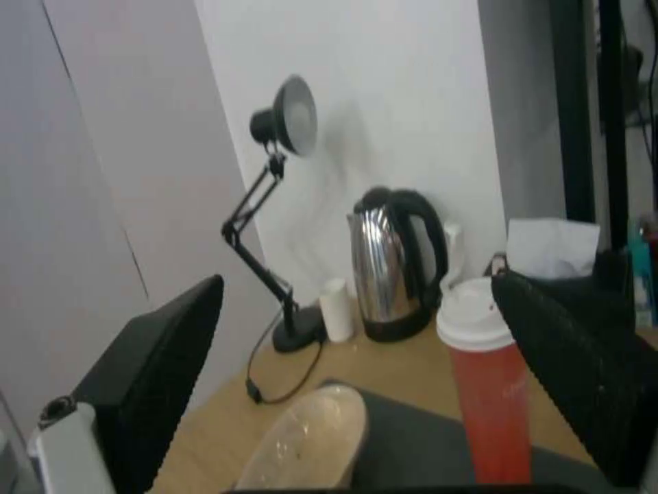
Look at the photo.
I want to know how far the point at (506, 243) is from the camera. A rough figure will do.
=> 631 millimeters
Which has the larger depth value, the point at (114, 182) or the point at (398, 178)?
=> the point at (114, 182)
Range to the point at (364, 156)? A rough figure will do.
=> 796 millimeters
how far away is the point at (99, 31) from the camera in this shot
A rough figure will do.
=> 970 millimeters
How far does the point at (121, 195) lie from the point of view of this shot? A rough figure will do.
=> 1027 millimeters
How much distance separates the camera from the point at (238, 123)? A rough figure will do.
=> 1110 millimeters
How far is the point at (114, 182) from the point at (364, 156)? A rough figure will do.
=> 779 millimeters
